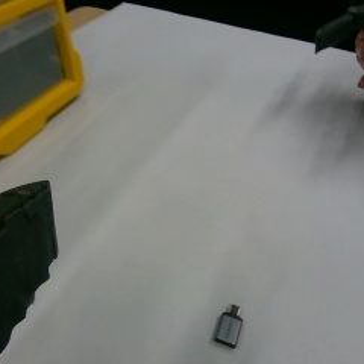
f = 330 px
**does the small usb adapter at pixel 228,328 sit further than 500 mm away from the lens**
no

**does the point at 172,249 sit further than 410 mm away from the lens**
no

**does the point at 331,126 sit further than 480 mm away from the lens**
no

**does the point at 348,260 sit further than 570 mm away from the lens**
no

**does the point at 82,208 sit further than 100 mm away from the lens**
yes

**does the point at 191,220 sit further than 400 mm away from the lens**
no

